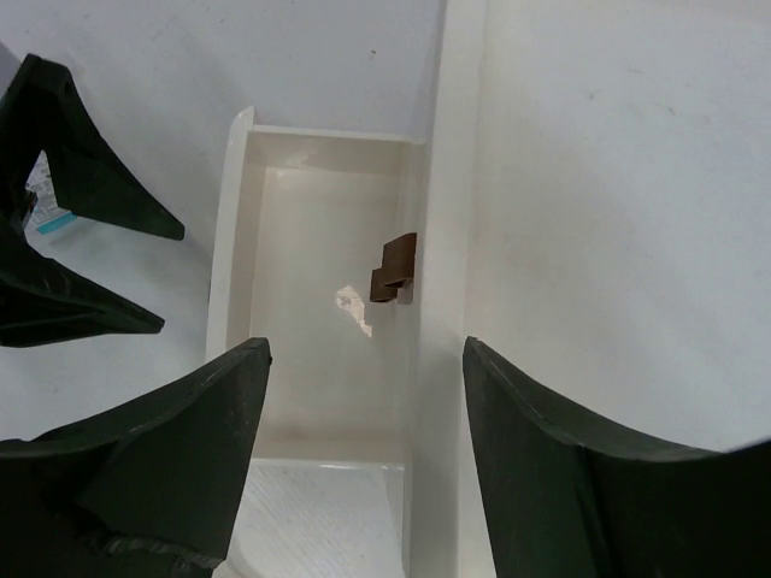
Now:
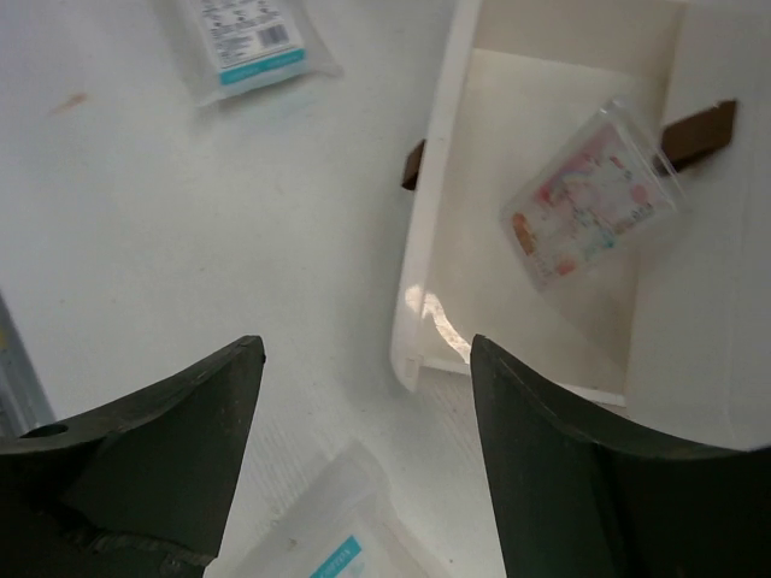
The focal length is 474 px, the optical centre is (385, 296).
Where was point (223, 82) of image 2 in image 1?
[49, 229]
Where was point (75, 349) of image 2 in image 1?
out of view
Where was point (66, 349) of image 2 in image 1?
out of view
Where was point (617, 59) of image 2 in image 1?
[393, 163]
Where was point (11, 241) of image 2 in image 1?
out of view
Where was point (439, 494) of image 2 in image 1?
[281, 540]
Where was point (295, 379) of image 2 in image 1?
hidden
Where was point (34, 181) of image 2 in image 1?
out of view
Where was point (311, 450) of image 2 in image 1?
hidden
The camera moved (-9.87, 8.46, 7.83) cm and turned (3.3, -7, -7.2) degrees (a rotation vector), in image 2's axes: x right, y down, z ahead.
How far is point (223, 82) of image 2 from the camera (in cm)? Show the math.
Same point in image 1: (49, 229)
Lens distortion: small
With the camera's turn undone = (49, 229) rotated by (-3.3, 7, 7.2) degrees = (140, 226)
Disparity in y = 226 − 82 = 144 px
Pixels from centre = 226 − 296 = -70 px
Depth = (focal length × move down − pixels from centre × move ahead) ÷ disparity = (474 × 8.46 − (-70) × 7.83) ÷ 144 = (4010.04 − (-548.1)) ÷ 144 = 4558.14 ÷ 144 = 31.7 cm
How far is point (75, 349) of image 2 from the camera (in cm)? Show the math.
Same point in image 1: out of view, so can't triangulate
Depth by eye ≈ 32.6 cm
